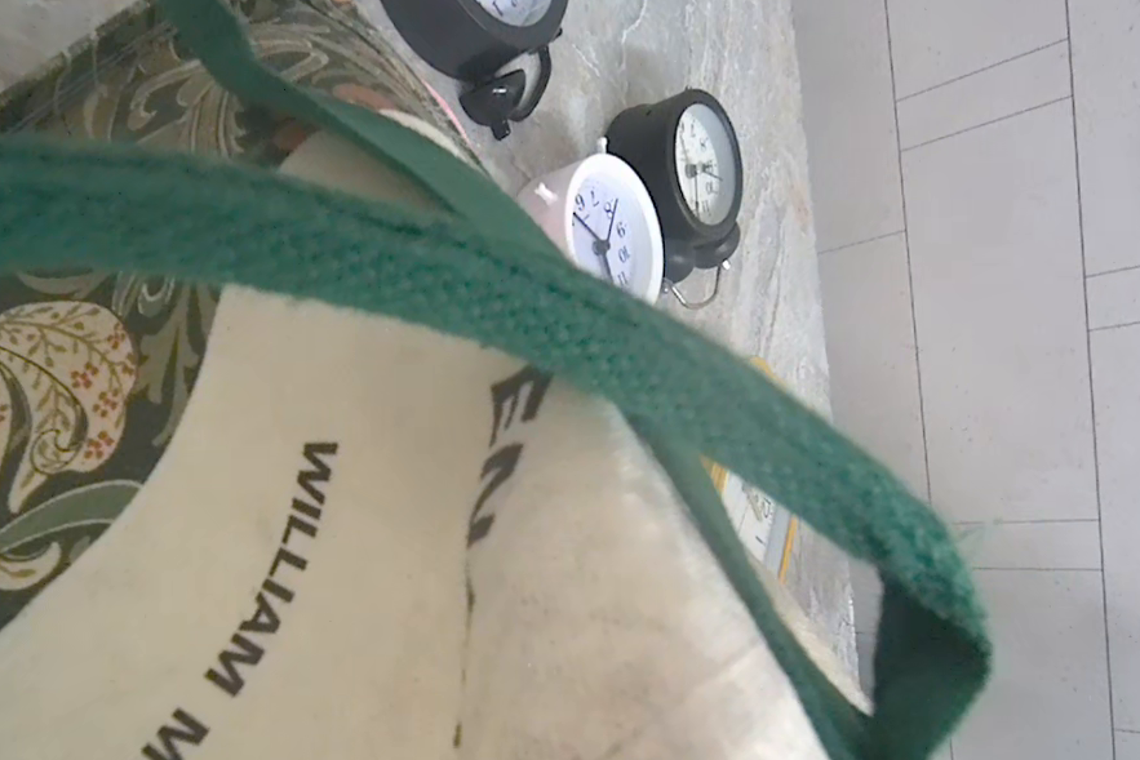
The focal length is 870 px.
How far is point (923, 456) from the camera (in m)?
0.727
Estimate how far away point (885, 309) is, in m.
0.722
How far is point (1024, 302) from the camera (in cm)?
65.2
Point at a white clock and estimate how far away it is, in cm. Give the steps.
Pixel: (590, 207)
Endpoints: (561, 169), (662, 284)
Apparent size = sqrt((662 - 561)^2 + (284 - 169)^2) = 153 px
Real size ≈ 8.9 cm
Depth = focal length * real size / apparent size = 870 * 8.9 / 153 = 50.6 cm
